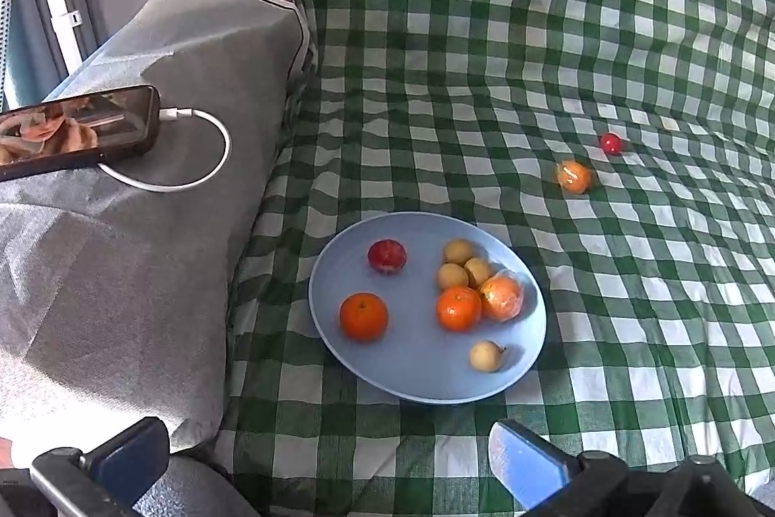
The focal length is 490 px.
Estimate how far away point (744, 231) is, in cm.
47.7
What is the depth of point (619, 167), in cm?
53.8
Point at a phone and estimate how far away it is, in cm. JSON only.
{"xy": [106, 126], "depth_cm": 28.0}
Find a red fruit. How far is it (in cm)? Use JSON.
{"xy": [388, 254], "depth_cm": 40.7}
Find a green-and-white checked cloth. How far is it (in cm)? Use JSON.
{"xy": [498, 16], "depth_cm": 58.5}
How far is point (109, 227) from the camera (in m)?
0.26
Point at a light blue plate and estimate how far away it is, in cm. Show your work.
Pixel: (417, 362)
Endpoints: (318, 258), (536, 356)
Size in pixels = √((536 − 318)² + (356 − 258)²) = 239 px
Real size ≈ 19.2 cm
Depth = focal length × real size ÷ size in pixels = 490 × 19.2 ÷ 239 = 39.4 cm
